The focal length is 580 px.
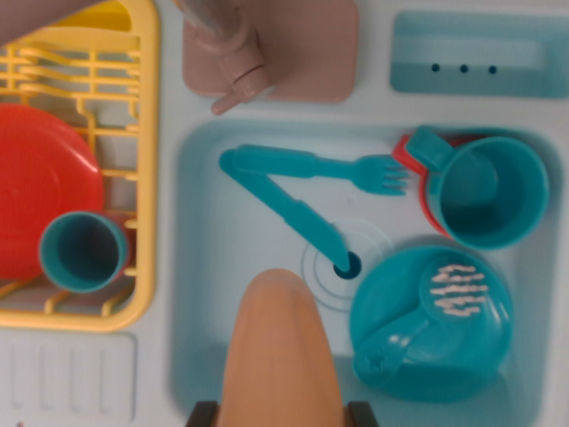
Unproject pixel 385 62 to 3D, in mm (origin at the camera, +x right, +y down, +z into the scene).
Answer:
(51, -76, 299)

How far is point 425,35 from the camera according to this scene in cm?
33.5

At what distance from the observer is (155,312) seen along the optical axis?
0.314 m

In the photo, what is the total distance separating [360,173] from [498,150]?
0.275ft

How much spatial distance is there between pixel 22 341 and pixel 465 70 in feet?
0.949

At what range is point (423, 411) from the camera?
0.351 meters

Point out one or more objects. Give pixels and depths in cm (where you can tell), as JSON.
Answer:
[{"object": "red plate", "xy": [28, 198], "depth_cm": 34.8}, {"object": "detergent", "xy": [277, 361]}, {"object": "pale blue sink", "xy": [197, 275], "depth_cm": 36.3}, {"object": "teal cup", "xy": [488, 189], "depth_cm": 34.0}, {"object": "teal fork", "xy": [358, 169], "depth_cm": 36.3}, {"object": "yellow rack", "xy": [143, 179], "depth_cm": 30.2}]

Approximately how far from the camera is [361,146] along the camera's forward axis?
0.363 metres

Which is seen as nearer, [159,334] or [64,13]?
[64,13]

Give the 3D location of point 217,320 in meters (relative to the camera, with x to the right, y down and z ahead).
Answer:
(-0.043, 0.069, 0.377)

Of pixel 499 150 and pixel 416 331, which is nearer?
pixel 499 150

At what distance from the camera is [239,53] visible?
0.812 ft

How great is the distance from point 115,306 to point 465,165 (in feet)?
0.694

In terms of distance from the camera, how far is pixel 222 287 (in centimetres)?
37.5

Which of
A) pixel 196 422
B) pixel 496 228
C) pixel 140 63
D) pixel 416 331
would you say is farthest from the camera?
pixel 416 331

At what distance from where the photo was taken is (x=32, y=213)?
1.145ft

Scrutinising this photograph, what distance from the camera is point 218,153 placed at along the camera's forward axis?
1.198 ft

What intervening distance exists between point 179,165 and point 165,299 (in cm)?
7.2
